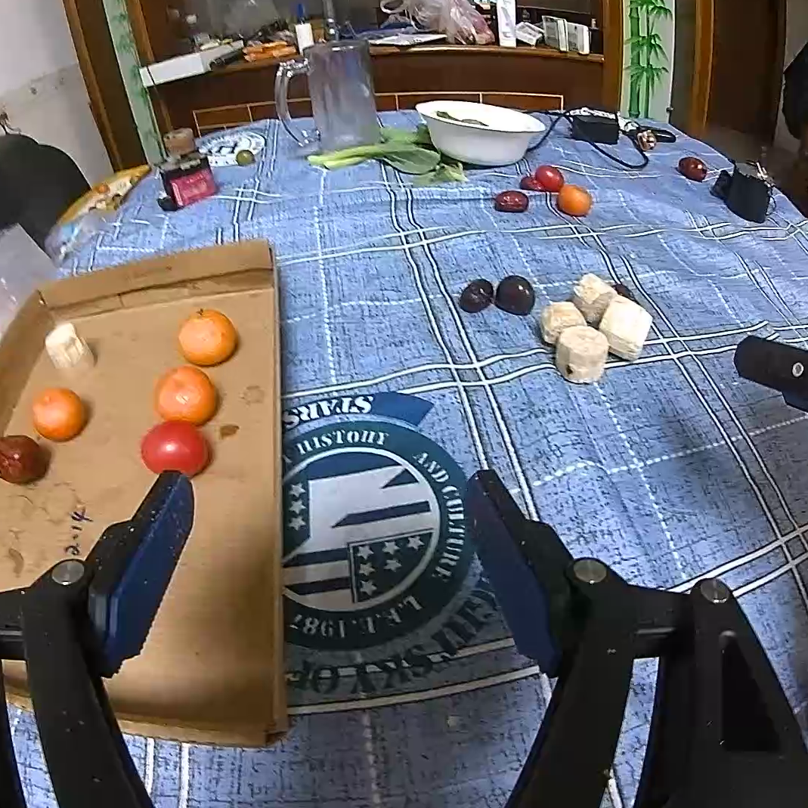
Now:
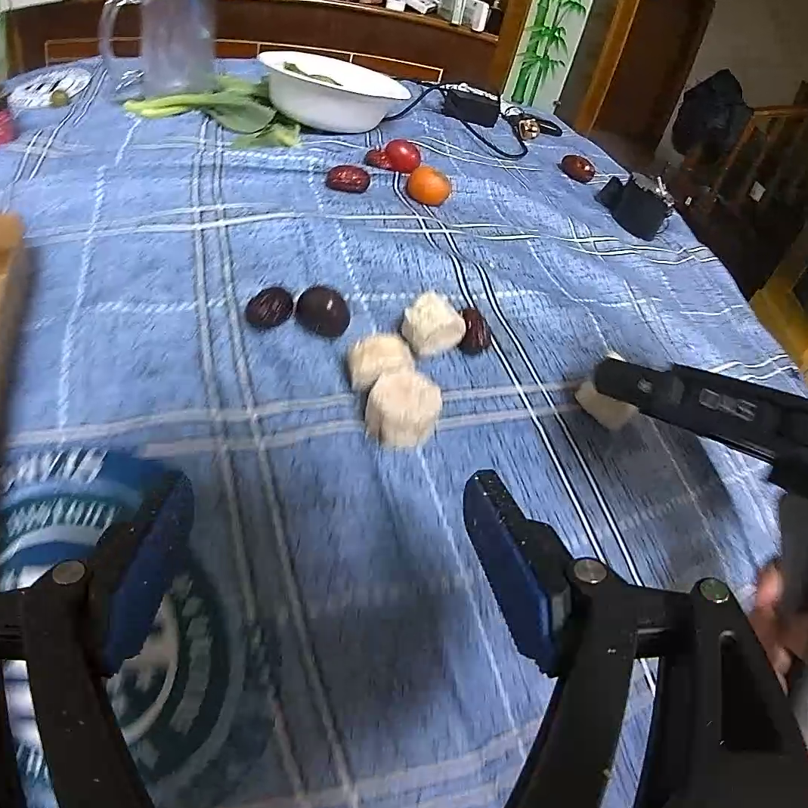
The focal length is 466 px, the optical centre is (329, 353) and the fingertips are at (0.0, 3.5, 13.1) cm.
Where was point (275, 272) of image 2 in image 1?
[473, 273]
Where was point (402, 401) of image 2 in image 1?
[580, 344]
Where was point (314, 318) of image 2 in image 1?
[510, 301]
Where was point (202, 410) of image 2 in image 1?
[442, 365]
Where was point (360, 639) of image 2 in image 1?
[570, 499]
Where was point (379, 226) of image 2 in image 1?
[542, 235]
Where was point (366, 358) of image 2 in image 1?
[553, 318]
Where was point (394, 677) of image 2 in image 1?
[596, 526]
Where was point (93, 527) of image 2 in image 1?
[370, 442]
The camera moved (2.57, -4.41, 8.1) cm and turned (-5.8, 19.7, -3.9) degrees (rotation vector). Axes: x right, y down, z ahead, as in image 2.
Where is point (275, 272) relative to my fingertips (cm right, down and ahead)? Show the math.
In image 1: (473, 273)
Lens distortion: too large to triangulate
Depth: about 25.9 cm
Right of the camera = (x - centre x) * depth / focal length = (275 - 329) * 25.9 / 466 = -3.0 cm
Down from the camera = (y - centre y) * depth / focal length = (272 - 353) * 25.9 / 466 = -4.5 cm
From the fingertips = (right, down, depth) - fingertips = (-3.0, -4.5, 25.9) - (0.0, 3.5, 13.1) = (-3.0, -8.0, 12.8) cm
Between the fingers? no
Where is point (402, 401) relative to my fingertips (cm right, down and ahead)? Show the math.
In image 1: (580, 344)
Lens distortion: large, but it has little effect on this depth
With the camera's turn undone = (580, 344) rotated by (5.8, -19.7, 3.9) degrees = (402, 310)
Disparity in y = 310 - 401 = -91 px
Pixels from centre = 310 - 353 = -43 px
Depth = (focal length * move down - pixels from centre * move ahead) / disparity = (466 * (-4.41) - (-43) * 8.1) / (-91) = (-2055.06 - (-348.3)) / (-91) = -1706.76 / (-91) = 18.8 cm
Right of the camera = (x - centre x) * depth / focal length = (402 - 329) * 18.8 / 466 = 2.9 cm
Down from the camera = (y - centre y) * depth / focal length = (401 - 353) * 18.8 / 466 = 1.9 cm
From the fingertips = (right, down, depth) - fingertips = (2.9, 1.9, 18.8) - (0.0, 3.5, 13.1) = (2.9, -1.6, 5.7) cm
Between the fingers? no
